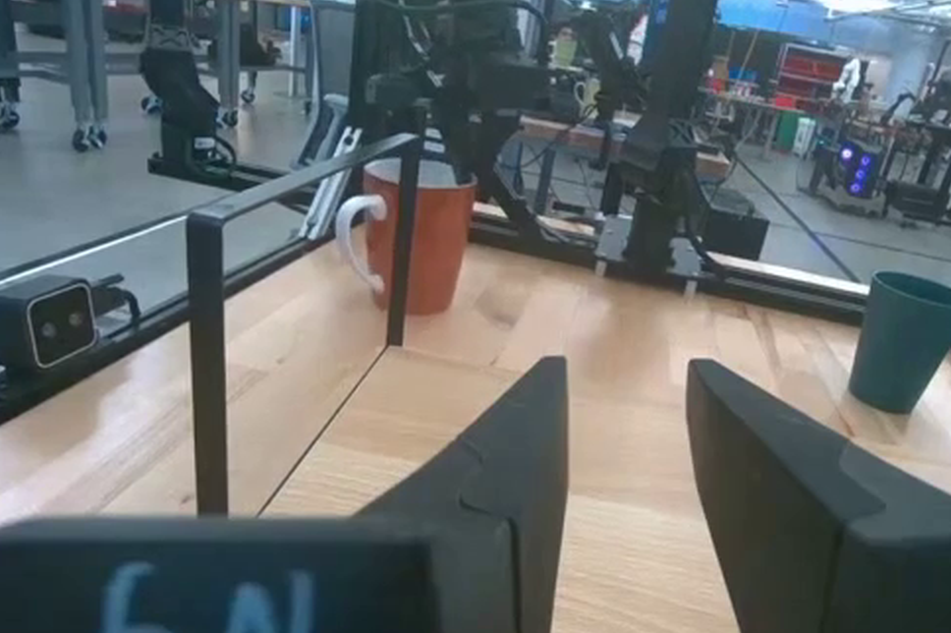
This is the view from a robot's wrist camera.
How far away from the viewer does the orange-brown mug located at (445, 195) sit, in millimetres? 511 millimetres
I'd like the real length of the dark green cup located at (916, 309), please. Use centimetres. 11.9 centimetres
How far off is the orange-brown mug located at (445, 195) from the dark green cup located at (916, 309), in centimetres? 38.7 centimetres
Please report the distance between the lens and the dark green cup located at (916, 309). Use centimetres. 50.6 centimetres
